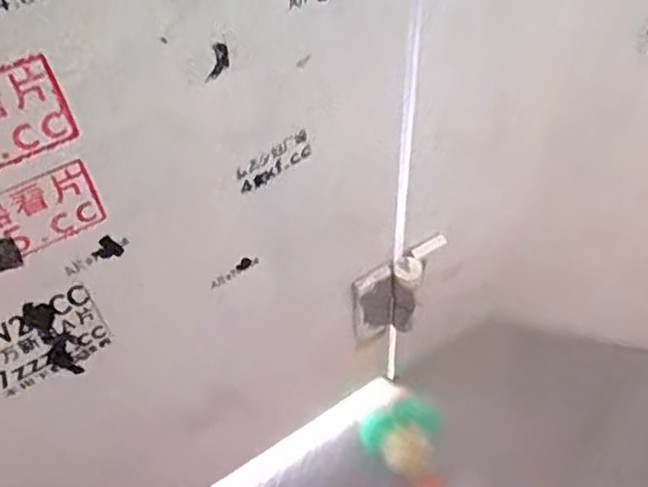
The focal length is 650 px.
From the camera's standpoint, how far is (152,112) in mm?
249

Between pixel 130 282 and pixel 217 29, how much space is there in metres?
0.131

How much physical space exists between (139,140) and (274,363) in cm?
24.0

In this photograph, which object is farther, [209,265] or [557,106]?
[557,106]

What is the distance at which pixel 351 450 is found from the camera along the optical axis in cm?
57.8

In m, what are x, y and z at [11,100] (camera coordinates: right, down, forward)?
(-0.103, -0.047, 0.212)

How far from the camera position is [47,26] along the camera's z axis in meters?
0.202

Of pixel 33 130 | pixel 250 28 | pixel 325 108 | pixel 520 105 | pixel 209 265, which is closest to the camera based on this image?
pixel 33 130

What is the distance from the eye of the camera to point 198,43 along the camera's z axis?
0.785ft

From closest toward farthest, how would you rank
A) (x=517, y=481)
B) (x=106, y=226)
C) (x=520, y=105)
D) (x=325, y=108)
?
1. (x=106, y=226)
2. (x=325, y=108)
3. (x=520, y=105)
4. (x=517, y=481)

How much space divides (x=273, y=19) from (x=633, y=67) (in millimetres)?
246

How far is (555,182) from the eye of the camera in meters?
0.467

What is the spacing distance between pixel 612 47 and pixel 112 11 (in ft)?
0.956

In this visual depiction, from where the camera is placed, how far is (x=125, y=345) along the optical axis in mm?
339

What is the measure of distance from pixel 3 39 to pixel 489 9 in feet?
0.746

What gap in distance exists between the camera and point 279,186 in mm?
325

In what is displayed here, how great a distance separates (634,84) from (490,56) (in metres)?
0.108

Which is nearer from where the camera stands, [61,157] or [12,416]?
[61,157]

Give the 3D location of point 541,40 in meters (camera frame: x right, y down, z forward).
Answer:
(0.121, -0.113, 0.359)

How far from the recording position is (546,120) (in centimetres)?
41.3

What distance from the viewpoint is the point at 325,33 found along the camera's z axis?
0.273m

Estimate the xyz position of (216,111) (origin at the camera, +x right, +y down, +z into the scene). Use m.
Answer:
(-0.045, -0.055, 0.268)

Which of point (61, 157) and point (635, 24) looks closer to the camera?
point (61, 157)
